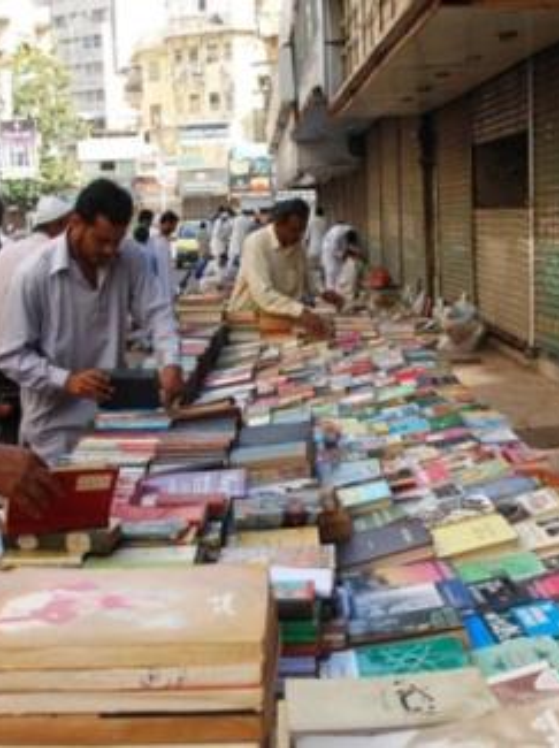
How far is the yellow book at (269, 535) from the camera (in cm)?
217.8
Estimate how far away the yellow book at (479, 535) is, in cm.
231.8
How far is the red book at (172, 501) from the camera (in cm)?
225.8
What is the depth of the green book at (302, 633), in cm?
170.4
